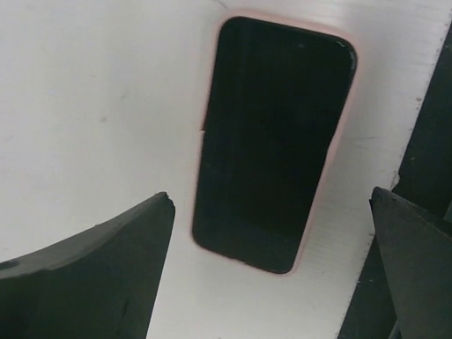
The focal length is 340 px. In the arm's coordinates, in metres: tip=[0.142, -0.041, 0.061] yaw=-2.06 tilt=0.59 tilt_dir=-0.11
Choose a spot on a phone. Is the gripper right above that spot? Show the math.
Phone: pixel (283, 77)
Where the gripper would land: (291, 162)
Offset right in the picture ≈ -0.005 m
Offset up in the picture ≈ 0.046 m
Picture right, in the arm's axes = (cos(yaw), sin(yaw)) = (cos(-2.06), sin(-2.06)) = (-0.470, -0.883)
Picture up, in the arm's axes = (-sin(yaw), cos(yaw)) = (0.883, -0.470)
Move = offset right × picture right + offset up × picture up = -0.005 × (-0.470, -0.883) + 0.046 × (0.883, -0.470) = (0.043, -0.017) m
Goal = tip + move = (0.142, -0.041) + (0.043, -0.017) = (0.185, -0.058) m
Distance to move = √(0.043² + (-0.017)²) = 0.046 m
Lined up (within 0.02 m)? 0.046 ≥ 0.02, so no
